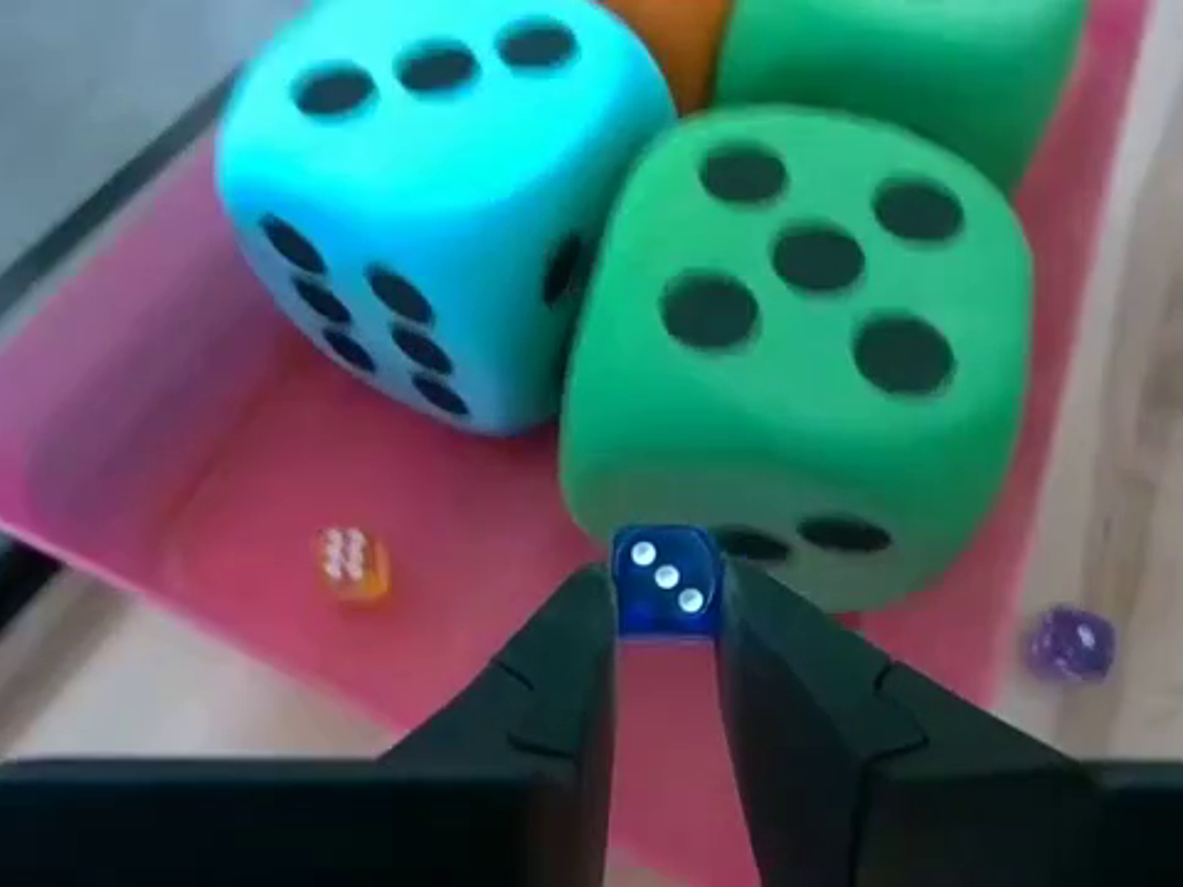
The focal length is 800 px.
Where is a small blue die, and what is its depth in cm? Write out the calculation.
Location: (669, 570)
Endpoints: (667, 526), (667, 634)
Size in the image = 634 - 526 = 108 px
True size: about 1.4 cm
Distance from the camera = focal length * true size / size in the image = 800 * 1.4 / 108 = 10.4 cm
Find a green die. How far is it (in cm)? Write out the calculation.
Location: (799, 368)
Endpoints: (593, 288), (1018, 414)
Size in the image = sqrt((1018 - 593)^2 + (414 - 288)^2) = 443 px
True size: about 7.4 cm
Distance from the camera = focal length * true size / size in the image = 800 * 7.4 / 443 = 13.4 cm
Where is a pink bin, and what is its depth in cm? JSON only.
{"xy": [158, 442], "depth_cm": 20.3}
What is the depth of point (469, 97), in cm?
15.9
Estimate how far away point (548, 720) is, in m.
0.063
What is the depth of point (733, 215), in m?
0.144
